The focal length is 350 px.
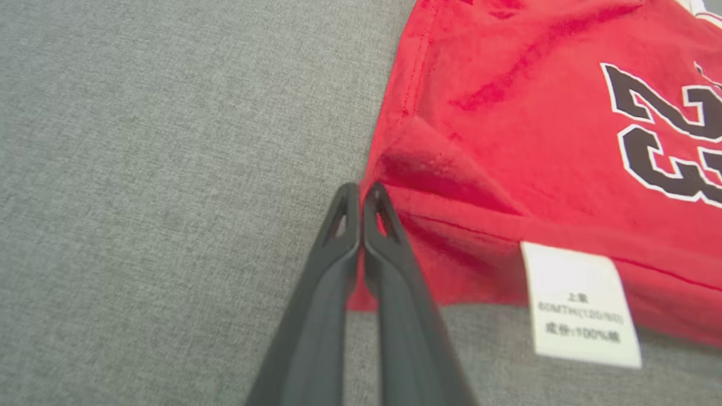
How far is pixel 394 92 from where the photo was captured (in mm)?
177

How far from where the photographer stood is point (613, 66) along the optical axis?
8.87 inches

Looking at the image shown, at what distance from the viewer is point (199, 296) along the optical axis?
13.0 cm

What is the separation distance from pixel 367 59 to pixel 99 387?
0.184 m

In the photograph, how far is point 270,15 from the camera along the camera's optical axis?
19.2 cm

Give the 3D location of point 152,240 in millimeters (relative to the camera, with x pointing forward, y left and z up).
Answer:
(134, 82, -15)

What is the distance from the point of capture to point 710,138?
210 mm

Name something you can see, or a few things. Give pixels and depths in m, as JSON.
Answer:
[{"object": "garment", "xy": [536, 106], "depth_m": 0.196}]

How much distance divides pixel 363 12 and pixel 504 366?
7.88 inches

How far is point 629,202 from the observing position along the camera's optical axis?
179 millimetres

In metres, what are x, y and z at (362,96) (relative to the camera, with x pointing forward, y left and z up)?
(0.176, -0.001, 0.056)

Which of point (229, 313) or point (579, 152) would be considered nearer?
point (229, 313)

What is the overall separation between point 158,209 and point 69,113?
6.7 cm

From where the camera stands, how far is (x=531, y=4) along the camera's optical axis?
0.228 metres

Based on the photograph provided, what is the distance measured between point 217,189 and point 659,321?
0.190 meters

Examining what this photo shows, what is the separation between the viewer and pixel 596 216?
0.172 metres

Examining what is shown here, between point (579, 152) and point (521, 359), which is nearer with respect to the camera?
point (521, 359)

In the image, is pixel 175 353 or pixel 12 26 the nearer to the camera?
pixel 175 353
